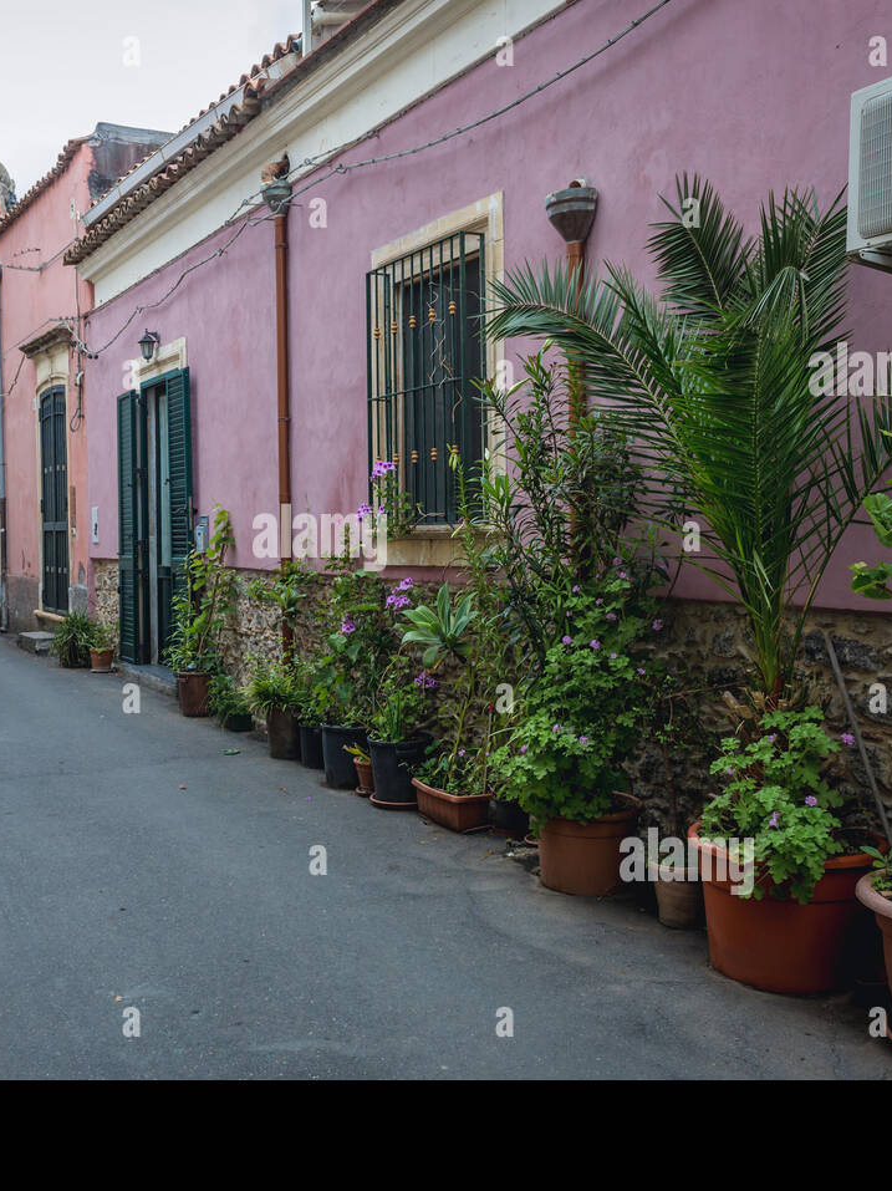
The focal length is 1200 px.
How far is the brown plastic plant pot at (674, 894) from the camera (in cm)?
471.5
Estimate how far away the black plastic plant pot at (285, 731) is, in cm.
818.8
